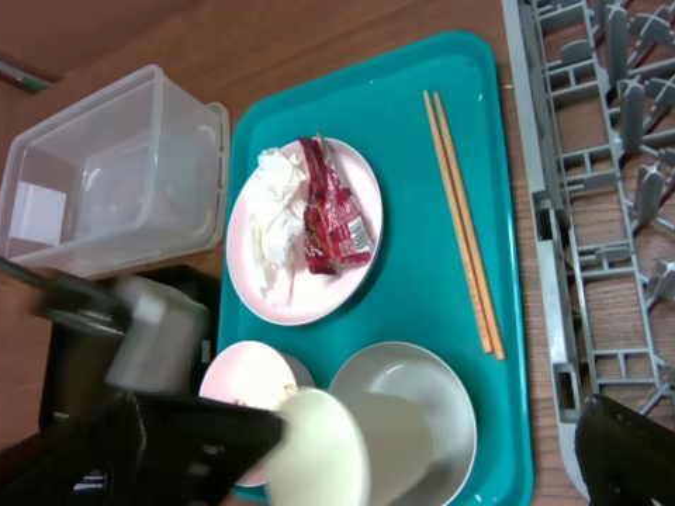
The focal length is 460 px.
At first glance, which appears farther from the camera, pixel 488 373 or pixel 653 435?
pixel 488 373

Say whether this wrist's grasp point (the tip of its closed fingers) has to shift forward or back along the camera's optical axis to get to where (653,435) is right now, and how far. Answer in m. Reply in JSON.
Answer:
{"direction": "back", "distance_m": 0.023}

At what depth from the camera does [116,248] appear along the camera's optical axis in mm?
528

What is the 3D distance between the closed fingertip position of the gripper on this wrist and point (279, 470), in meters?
0.179

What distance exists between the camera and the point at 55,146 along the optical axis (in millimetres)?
651

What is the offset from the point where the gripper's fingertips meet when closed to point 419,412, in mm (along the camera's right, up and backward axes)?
(58, -85, -245)

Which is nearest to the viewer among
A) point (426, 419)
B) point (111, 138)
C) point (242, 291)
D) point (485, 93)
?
point (426, 419)

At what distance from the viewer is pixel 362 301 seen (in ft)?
1.350

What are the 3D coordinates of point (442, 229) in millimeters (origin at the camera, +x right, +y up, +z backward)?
(90, 20, -385)

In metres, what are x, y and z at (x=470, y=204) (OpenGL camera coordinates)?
(0.111, 0.040, -0.375)

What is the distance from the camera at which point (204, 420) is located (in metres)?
0.224

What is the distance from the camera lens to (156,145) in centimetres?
46.0

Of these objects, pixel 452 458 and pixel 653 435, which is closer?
pixel 653 435

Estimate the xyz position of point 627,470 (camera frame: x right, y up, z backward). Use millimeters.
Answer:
(50, -38, -76)

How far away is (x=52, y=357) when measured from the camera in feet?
1.955

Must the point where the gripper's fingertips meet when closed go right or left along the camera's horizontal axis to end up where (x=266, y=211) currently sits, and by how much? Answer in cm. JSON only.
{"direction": "left", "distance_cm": 7.4}

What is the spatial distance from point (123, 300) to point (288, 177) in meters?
0.263

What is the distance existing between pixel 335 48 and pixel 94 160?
1.356 feet

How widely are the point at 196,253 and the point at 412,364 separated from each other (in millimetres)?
304

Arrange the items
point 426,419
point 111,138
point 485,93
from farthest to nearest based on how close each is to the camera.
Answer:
point 111,138
point 485,93
point 426,419

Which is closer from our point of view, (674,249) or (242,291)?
(674,249)

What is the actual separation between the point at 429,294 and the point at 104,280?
46.3 cm

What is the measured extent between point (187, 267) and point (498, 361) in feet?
1.072

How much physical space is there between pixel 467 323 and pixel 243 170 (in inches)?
12.21

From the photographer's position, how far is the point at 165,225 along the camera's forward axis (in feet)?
1.547

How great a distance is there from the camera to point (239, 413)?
24.4 centimetres

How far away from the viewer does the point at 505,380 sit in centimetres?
33.1
